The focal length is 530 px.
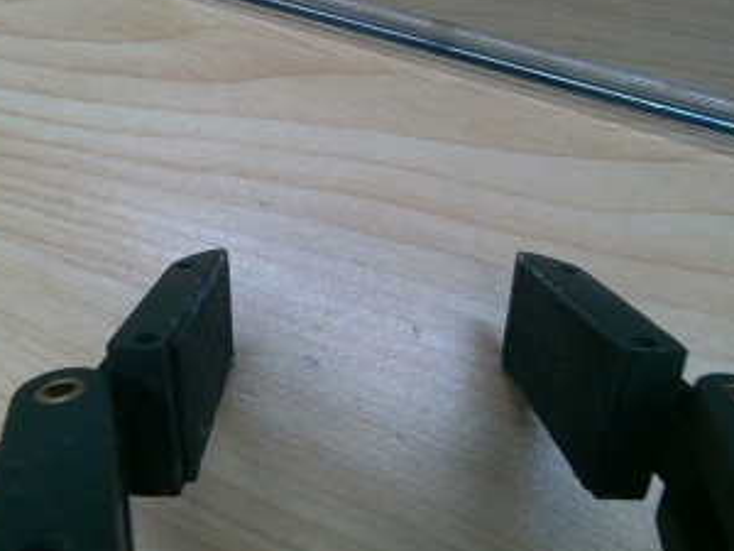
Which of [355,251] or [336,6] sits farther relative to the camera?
[336,6]

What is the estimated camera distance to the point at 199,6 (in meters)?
0.158

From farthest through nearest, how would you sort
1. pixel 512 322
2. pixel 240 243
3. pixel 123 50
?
pixel 123 50
pixel 240 243
pixel 512 322

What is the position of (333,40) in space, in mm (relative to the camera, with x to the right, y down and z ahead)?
(-10, -68, 154)

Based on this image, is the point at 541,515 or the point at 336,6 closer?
the point at 541,515

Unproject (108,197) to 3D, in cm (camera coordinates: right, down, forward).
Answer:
(-6.1, -1.9, 12.2)

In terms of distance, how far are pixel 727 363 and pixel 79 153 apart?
0.503ft

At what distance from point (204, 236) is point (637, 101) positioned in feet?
0.392

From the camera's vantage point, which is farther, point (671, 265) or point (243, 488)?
point (671, 265)

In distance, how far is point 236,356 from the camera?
0.106 metres

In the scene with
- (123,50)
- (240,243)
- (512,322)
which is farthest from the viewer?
(123,50)

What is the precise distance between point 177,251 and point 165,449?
0.061 meters

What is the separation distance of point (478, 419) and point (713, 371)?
0.050 metres

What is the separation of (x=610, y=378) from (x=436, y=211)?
0.065 metres

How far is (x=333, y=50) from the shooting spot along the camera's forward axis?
5.97 inches

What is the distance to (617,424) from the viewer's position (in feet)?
0.228

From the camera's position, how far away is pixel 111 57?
0.476ft

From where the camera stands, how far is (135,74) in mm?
142

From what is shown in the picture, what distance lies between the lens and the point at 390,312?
0.369 ft

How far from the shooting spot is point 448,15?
16.1 cm

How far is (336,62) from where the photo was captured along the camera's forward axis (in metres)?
0.149

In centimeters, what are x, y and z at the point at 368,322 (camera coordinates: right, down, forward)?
(0.0, 1.0, 11.1)

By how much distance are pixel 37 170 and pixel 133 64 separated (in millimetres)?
42
